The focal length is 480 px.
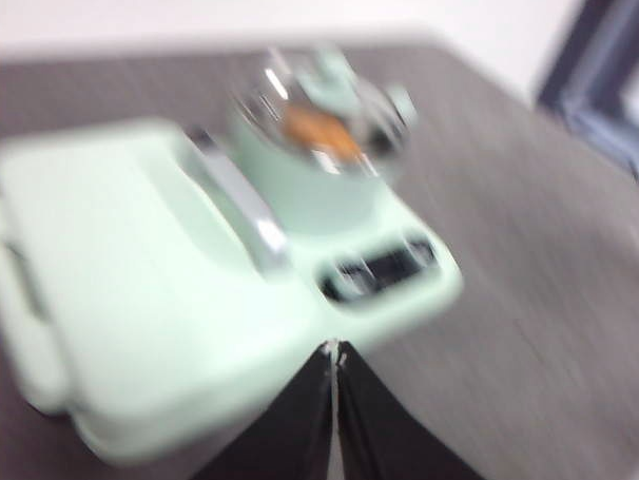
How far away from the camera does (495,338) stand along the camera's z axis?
19.05 inches

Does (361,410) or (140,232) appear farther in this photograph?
(140,232)

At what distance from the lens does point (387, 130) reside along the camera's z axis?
0.455 metres

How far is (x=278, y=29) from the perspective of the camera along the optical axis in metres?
0.853

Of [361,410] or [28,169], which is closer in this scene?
[361,410]

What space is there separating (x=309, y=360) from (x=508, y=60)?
146.6 centimetres

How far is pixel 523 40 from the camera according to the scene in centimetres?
133.9

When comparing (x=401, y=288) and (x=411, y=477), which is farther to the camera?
(x=401, y=288)

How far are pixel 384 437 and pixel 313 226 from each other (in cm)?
35.6

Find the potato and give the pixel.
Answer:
[314, 132]

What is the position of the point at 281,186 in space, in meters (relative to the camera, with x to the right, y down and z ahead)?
(-0.033, -0.046, 0.408)

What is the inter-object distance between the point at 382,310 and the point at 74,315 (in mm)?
226

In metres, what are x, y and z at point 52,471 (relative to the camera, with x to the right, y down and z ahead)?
(-0.175, 0.152, 0.319)

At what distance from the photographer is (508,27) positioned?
1260 millimetres

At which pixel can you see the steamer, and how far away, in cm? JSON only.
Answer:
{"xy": [306, 169], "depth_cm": 39.0}

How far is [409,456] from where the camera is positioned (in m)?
0.073

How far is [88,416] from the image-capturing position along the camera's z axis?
0.923 feet

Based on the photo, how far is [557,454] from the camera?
404mm

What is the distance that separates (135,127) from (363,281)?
362 millimetres
